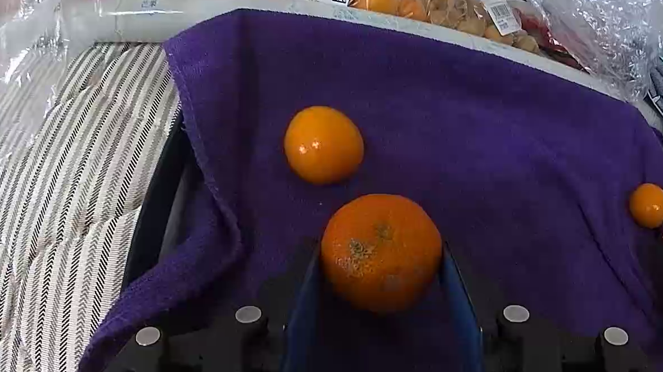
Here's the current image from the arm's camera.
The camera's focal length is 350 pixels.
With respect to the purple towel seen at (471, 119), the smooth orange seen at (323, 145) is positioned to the left in the frame.
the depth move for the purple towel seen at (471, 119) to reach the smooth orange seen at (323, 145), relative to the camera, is closer
